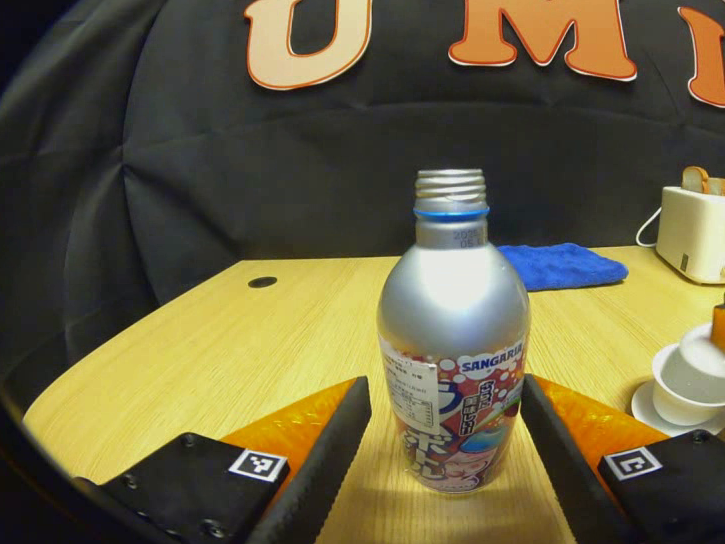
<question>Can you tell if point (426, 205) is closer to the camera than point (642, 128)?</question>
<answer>Yes.</answer>
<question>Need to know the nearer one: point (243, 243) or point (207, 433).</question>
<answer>Point (207, 433).</answer>
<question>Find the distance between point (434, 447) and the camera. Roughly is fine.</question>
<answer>12 centimeters.</answer>
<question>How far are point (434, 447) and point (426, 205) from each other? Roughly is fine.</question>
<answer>12 centimeters.</answer>
